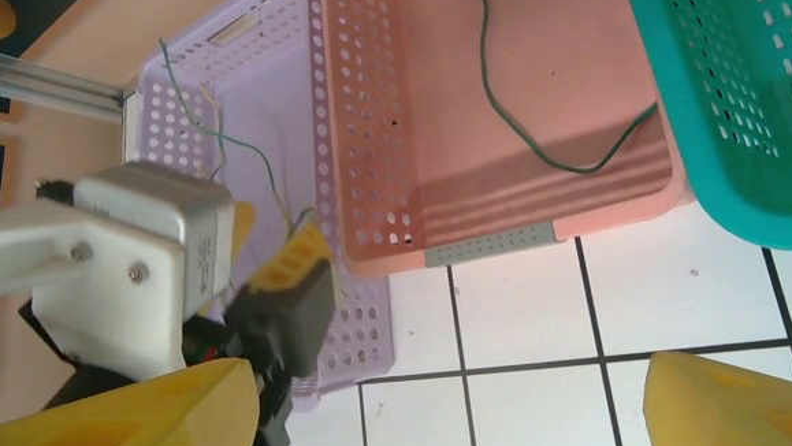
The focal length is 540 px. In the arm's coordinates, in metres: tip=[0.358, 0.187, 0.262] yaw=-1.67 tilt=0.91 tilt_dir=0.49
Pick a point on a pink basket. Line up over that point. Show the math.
Pink basket: pixel (439, 185)
Spot straight below the gripper: (721, 337)
Gap right in the picture ~ -0.175 m
Gap up in the picture ~ 0.112 m
Picture right, in the arm's axes = (cos(yaw), sin(yaw)) = (cos(-1.67), sin(-1.67)) = (-0.099, -0.995)
Picture up, in the arm's axes = (-sin(yaw), cos(yaw)) = (0.995, -0.099)
Move = gap right * picture right + gap up * picture up = -0.175 * (-0.099, -0.995) + 0.112 * (0.995, -0.099) = (0.129, 0.163) m
Goal = tip + move = (0.358, 0.187) + (0.129, 0.163) = (0.487, 0.350) m
Length of the move = sqrt(0.129**2 + 0.163**2) = 0.208 m
Lined up before moving (within 0.02 m)? 0.208 >= 0.02, so no
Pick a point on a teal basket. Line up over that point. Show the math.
Teal basket: pixel (758, 36)
Spot straight below the gripper: (721, 337)
Gap right in the picture ~ 0.042 m
Gap up in the picture ~ 0.160 m
Picture right, in the arm's axes = (cos(yaw), sin(yaw)) = (cos(-1.67), sin(-1.67)) = (-0.099, -0.995)
Picture up, in the arm's axes = (-sin(yaw), cos(yaw)) = (0.995, -0.099)
Move = gap right * picture right + gap up * picture up = 0.042 * (-0.099, -0.995) + 0.160 * (0.995, -0.099) = (0.155, -0.058) m
Goal = tip + move = (0.358, 0.187) + (0.155, -0.058) = (0.513, 0.129) m
Length of the move = sqrt(0.155**2 + (-0.058)**2) = 0.165 m
Lined up before moving (within 0.02 m)? 0.165 >= 0.02, so no
